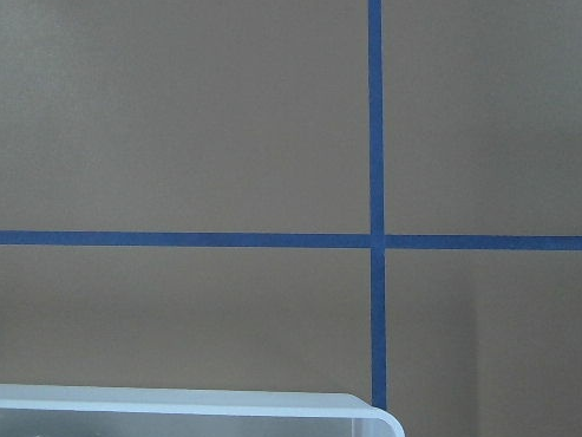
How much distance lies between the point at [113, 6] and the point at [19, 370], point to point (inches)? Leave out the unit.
10.8

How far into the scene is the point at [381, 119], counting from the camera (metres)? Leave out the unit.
0.399

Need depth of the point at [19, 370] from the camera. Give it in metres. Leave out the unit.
0.380

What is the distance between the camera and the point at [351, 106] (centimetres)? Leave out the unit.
40.1

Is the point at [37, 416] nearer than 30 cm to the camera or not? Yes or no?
no

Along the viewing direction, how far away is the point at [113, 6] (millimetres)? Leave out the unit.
416

